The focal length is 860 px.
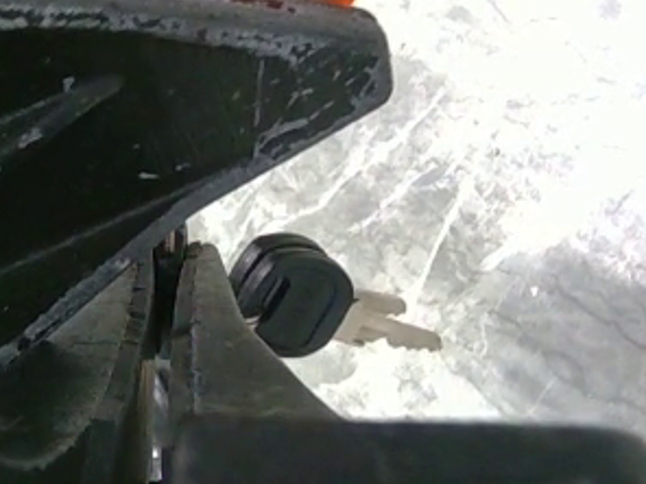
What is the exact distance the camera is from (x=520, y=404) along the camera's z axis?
217 mm

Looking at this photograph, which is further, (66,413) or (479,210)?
(479,210)

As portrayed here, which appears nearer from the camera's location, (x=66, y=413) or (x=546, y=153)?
(x=66, y=413)

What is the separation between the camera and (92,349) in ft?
0.307

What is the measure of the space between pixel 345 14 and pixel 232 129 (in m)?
0.018

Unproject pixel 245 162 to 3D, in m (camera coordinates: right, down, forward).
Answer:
(-0.009, -0.009, 0.098)

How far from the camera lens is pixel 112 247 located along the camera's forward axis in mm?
96

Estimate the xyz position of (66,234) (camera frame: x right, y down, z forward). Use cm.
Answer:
(-2.9, -0.1, 9.5)

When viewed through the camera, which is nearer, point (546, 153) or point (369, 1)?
point (546, 153)

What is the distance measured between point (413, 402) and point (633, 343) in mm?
65

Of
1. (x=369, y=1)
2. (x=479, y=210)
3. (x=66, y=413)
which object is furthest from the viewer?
(x=369, y=1)

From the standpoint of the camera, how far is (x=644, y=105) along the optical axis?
0.656 feet

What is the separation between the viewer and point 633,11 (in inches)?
8.00

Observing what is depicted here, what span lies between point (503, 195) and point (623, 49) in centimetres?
4.6

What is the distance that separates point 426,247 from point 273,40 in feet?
0.535

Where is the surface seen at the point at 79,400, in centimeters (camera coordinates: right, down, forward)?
(-2.3, 1.5, 8.0)

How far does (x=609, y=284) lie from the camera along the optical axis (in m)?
0.203

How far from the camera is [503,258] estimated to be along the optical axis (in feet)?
0.738

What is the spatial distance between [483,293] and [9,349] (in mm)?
155

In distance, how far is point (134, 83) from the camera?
8.3cm

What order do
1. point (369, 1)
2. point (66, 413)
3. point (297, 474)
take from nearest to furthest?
point (297, 474) → point (66, 413) → point (369, 1)

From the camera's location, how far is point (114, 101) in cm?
8.3
